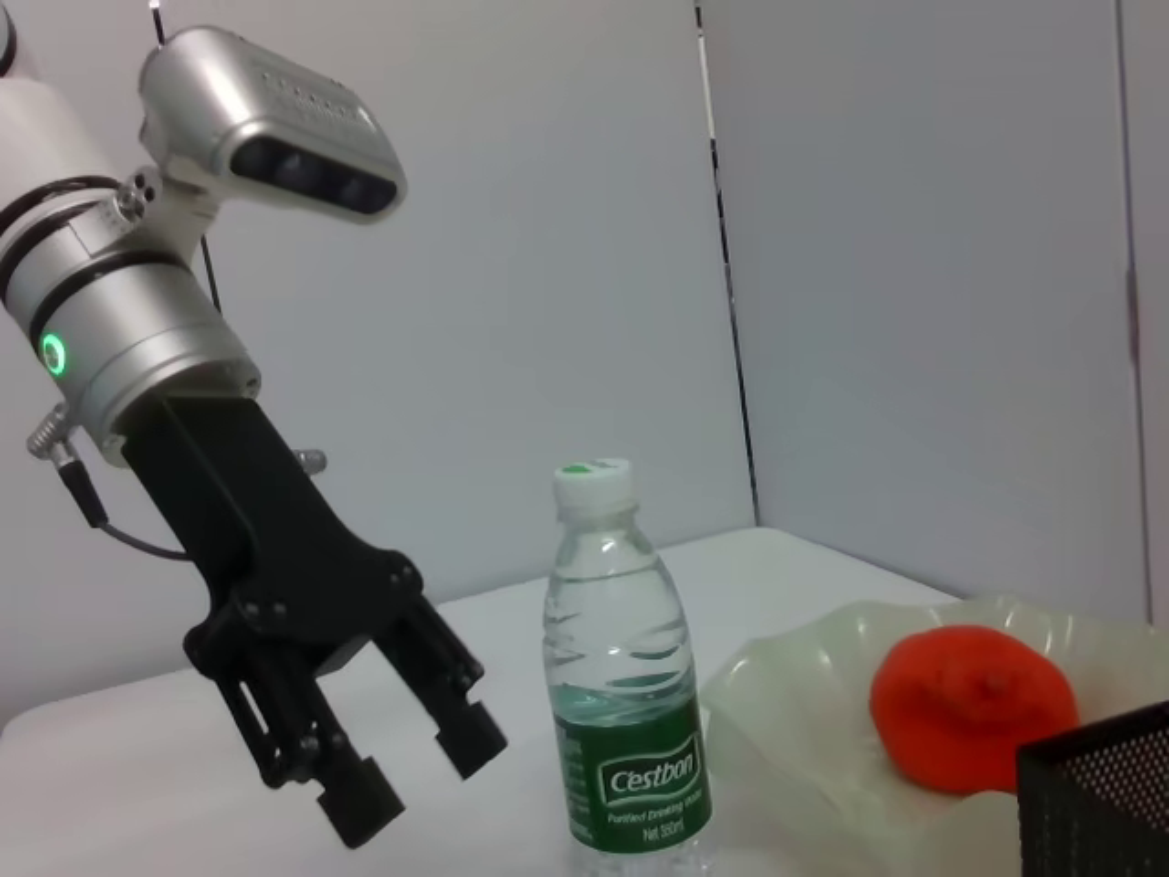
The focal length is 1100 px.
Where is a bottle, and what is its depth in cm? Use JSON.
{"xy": [620, 676], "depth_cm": 42.6}
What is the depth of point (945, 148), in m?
0.665
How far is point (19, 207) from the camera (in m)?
0.356
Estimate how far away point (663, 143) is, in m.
0.897
